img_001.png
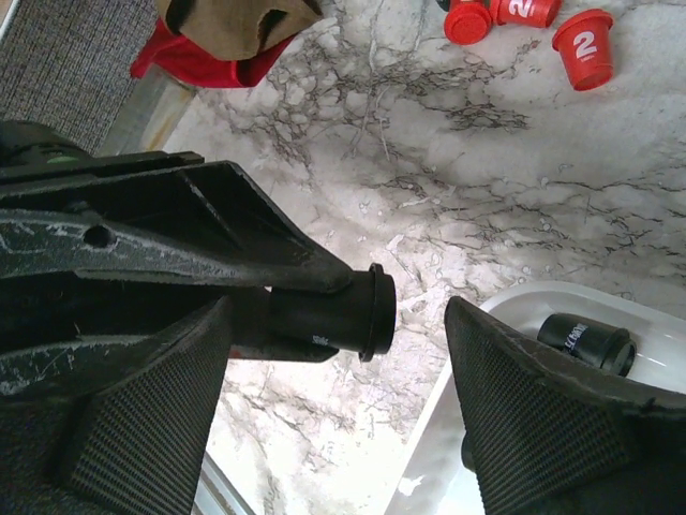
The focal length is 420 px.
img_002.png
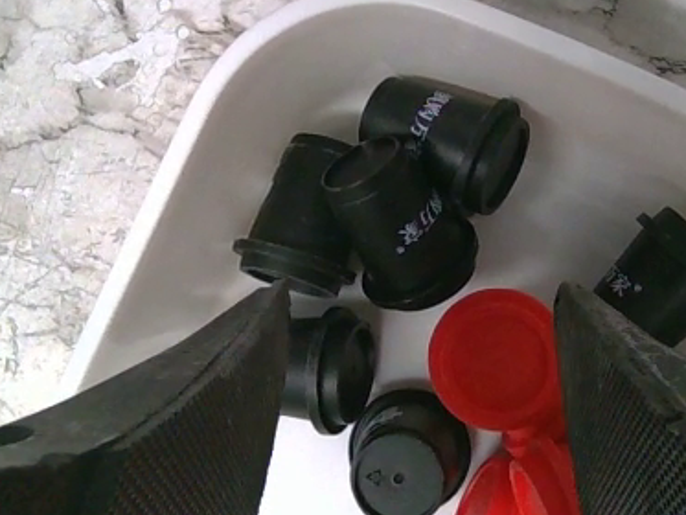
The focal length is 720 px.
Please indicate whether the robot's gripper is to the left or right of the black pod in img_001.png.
Left.
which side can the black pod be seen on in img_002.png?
Right.
